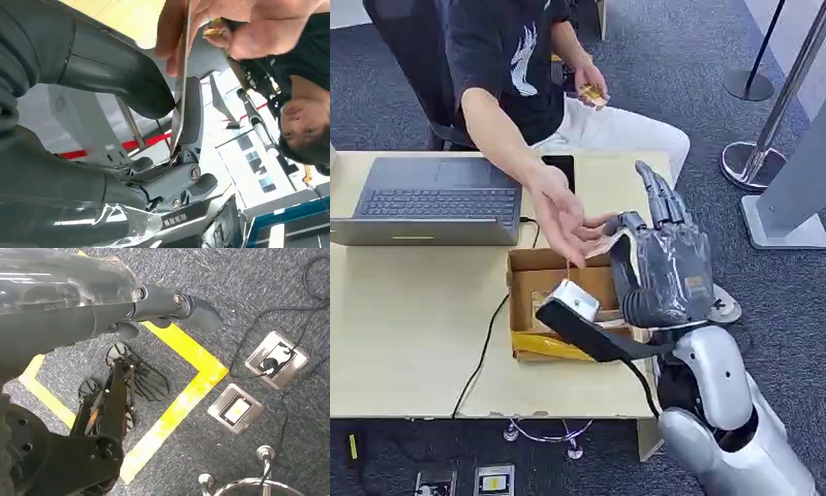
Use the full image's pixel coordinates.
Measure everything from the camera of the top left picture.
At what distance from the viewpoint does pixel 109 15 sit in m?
0.498

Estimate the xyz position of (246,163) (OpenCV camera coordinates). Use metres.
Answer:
(2.146, 1.050, 5.782)

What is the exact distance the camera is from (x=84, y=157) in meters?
1.219

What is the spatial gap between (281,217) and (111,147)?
346.1cm

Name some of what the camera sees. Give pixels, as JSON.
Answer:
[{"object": "card", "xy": [179, 111]}]

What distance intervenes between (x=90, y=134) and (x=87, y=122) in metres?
0.069

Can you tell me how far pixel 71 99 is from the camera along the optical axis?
4.056 ft

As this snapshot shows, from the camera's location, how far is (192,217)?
553.2cm

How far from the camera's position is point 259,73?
1.805m

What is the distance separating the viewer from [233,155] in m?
5.950

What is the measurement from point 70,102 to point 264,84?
1417 millimetres

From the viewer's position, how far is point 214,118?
6220mm

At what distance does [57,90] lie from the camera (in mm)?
1272

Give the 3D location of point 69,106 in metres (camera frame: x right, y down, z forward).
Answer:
(-0.531, -0.095, 1.245)

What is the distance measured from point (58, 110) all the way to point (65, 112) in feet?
0.226
